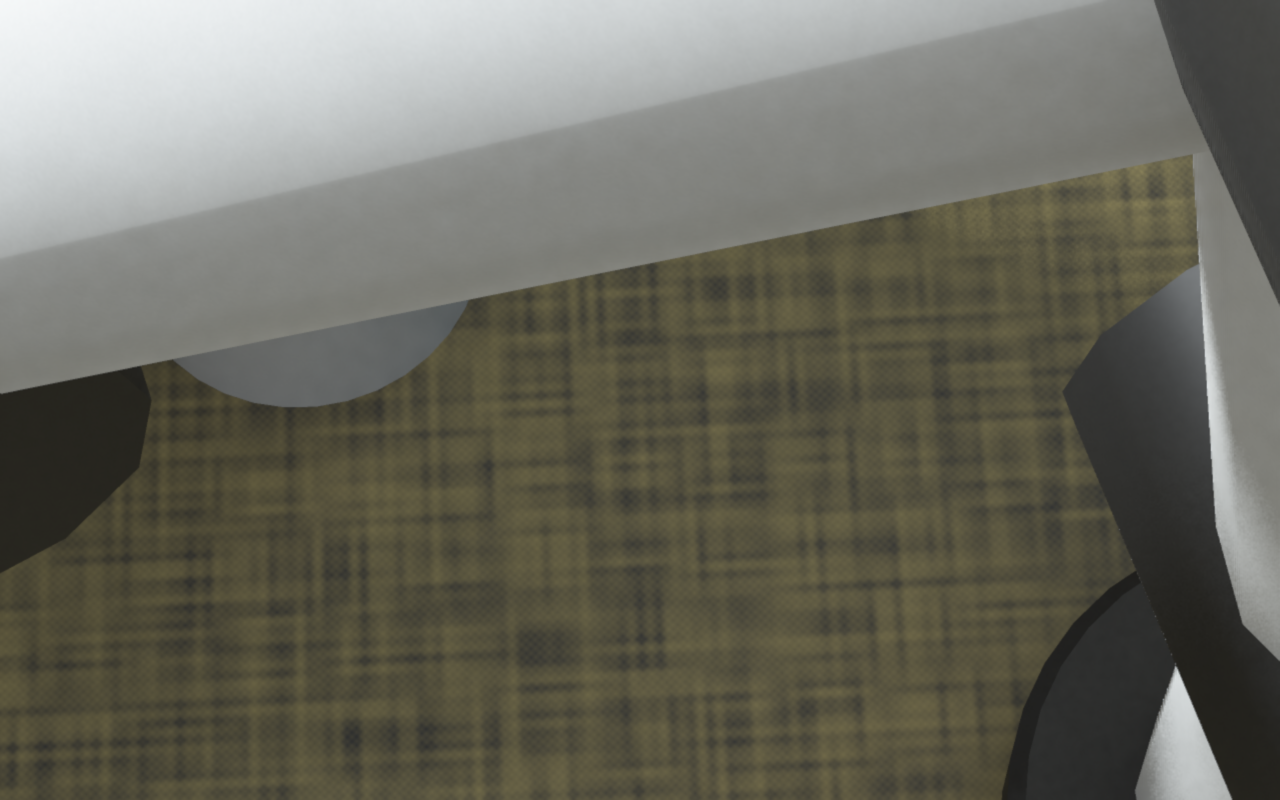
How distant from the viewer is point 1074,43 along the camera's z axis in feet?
1.27

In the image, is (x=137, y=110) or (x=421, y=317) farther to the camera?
(x=421, y=317)

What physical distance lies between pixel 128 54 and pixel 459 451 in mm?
460

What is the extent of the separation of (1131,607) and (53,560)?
0.855ft

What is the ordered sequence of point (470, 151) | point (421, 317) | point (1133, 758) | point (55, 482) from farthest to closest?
point (421, 317) → point (1133, 758) → point (55, 482) → point (470, 151)

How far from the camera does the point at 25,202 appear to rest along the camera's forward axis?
1.552 ft

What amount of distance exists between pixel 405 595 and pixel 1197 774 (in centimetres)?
22.3

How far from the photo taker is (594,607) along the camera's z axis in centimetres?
89.4

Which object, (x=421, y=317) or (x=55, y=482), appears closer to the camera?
(x=55, y=482)

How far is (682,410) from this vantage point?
912mm

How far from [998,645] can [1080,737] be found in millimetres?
51

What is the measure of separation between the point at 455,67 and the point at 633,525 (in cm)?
48.0

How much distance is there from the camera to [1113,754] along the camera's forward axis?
2.758 feet

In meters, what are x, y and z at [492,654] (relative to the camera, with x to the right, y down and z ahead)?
(-0.035, 0.061, 0.890)

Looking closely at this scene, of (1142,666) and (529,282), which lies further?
(1142,666)

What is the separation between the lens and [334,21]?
1.418 ft

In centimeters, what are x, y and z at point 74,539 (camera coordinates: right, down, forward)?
(-13.8, 3.4, 90.3)

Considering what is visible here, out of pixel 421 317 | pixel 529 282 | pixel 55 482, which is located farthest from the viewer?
pixel 421 317

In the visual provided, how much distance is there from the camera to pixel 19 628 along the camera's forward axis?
0.90 m

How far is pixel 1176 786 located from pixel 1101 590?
0.12m

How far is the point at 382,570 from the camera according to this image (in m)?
0.90

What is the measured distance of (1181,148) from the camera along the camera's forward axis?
0.41 m

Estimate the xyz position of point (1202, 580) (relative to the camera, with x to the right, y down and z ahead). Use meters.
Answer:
(0.101, 0.032, 0.664)
